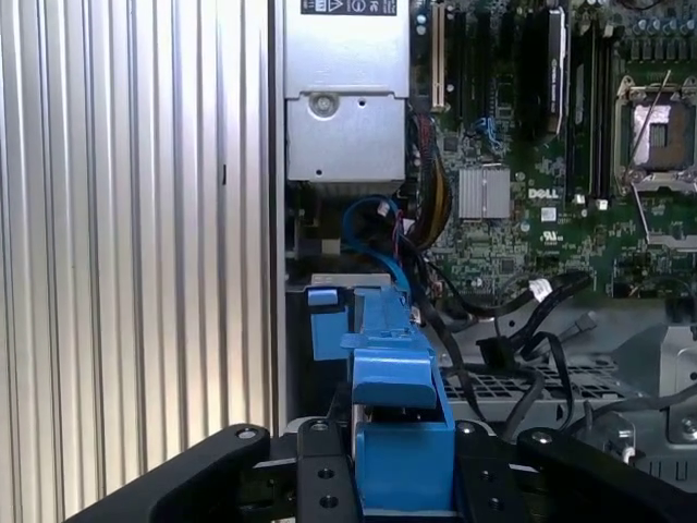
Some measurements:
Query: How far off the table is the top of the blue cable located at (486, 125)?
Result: It reaches 3.8 centimetres.
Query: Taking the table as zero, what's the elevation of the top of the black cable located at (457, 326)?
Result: Its top is 3.3 centimetres up.
